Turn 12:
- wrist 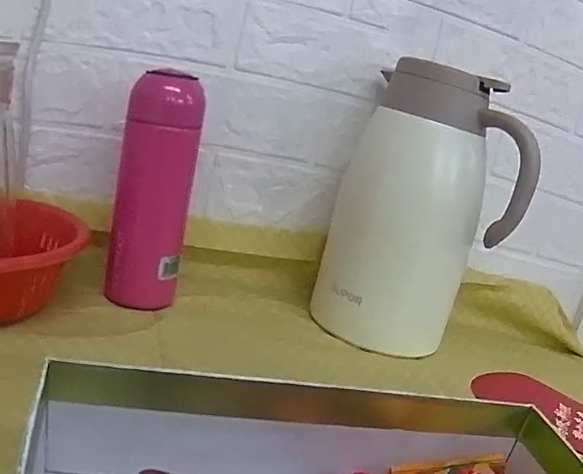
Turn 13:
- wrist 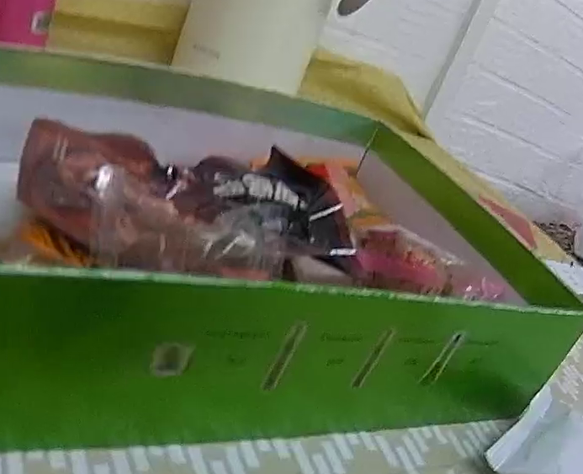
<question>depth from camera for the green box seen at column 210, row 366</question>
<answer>18.6 cm</answer>
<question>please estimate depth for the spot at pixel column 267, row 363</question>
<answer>19.7 cm</answer>
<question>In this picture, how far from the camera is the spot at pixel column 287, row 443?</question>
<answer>22.6 cm</answer>
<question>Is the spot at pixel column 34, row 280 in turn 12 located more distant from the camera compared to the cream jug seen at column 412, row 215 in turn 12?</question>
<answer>No</answer>
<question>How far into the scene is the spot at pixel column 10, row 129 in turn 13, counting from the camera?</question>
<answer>32.3 cm</answer>
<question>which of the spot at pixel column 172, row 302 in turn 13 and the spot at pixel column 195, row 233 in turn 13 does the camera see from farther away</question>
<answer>The spot at pixel column 195, row 233 in turn 13</answer>
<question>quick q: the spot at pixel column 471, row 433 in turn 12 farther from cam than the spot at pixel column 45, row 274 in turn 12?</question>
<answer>No</answer>
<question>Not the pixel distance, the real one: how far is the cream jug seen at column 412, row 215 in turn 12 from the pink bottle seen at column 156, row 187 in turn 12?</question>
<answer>21.6 cm</answer>
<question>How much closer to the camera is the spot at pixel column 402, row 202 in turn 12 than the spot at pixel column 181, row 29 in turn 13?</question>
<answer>12.0 cm</answer>
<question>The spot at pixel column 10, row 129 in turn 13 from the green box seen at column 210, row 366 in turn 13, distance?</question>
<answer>21.5 cm</answer>
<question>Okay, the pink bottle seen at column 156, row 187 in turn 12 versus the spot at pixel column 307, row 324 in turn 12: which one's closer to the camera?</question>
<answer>The pink bottle seen at column 156, row 187 in turn 12</answer>
